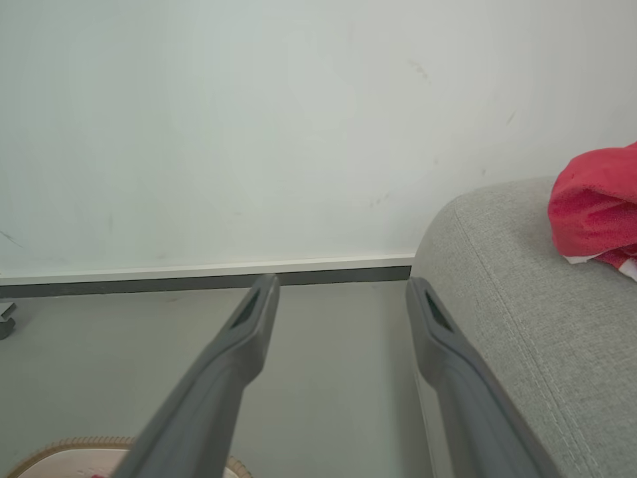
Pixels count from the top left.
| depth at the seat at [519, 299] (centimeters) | 21.9 |
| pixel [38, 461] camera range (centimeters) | 35.0 |
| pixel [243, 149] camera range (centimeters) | 60.2 |
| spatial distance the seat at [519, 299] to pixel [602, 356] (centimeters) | 6.4 |
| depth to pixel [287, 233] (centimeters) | 69.2 |
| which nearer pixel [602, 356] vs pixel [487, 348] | pixel [602, 356] |
